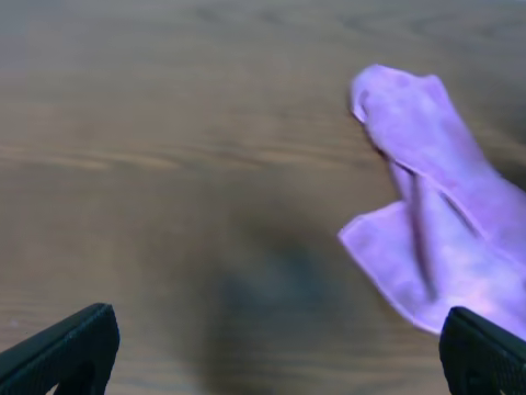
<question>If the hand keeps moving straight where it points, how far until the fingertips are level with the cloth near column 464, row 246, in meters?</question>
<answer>Approx. 0.16 m.</answer>
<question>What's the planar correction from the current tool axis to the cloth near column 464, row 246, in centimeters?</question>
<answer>Go 14 cm to the right and 8 cm down.</answer>
